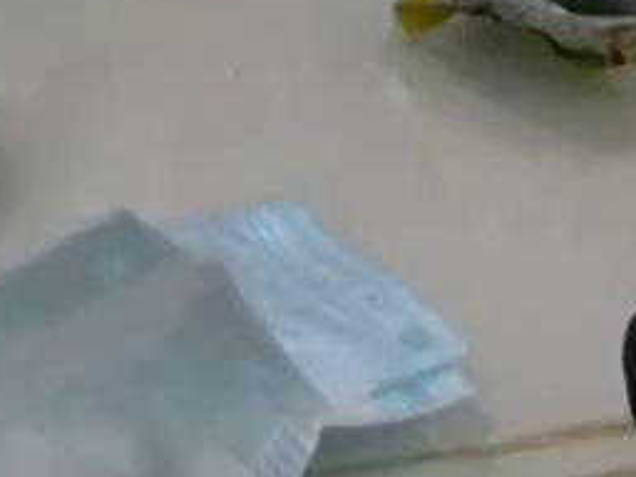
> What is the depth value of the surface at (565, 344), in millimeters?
Approximately 185 mm
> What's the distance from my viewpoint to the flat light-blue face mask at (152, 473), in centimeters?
Approximately 15.2 cm
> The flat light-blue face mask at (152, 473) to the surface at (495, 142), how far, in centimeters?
Approximately 13.3 cm
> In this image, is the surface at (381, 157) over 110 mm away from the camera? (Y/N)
Y
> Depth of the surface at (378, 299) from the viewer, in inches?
Approximately 7.4 in
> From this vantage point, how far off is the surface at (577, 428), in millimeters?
Approximately 168 mm
